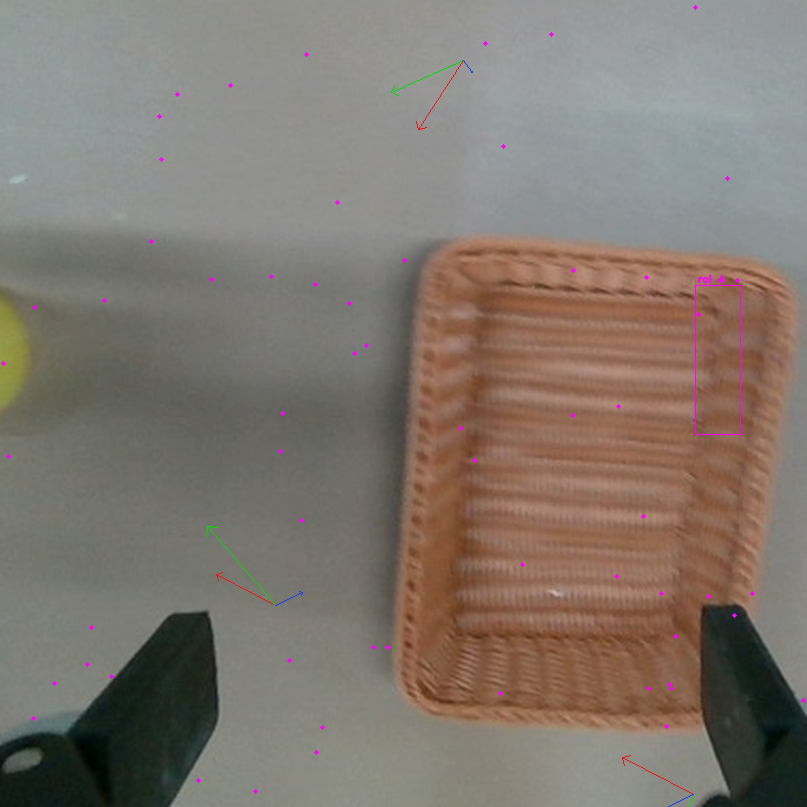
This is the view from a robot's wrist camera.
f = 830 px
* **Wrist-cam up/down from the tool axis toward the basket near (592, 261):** up
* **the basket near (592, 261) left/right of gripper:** right
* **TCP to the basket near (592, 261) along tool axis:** 386 mm
